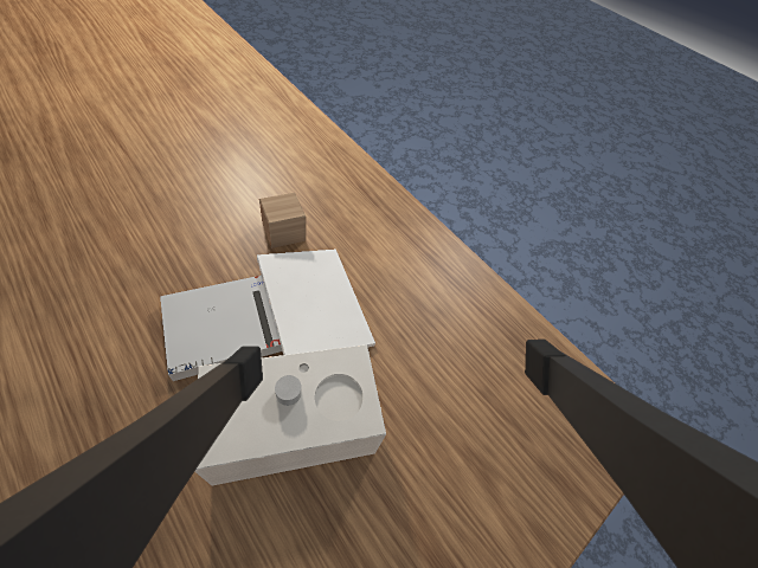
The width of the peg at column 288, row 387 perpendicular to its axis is 0.7 inches.
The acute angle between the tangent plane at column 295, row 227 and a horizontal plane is 90 deg.
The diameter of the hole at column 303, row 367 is 0.3 inches.
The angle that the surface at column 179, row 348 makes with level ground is 0 deg.
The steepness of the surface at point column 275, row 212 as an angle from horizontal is 0 deg.
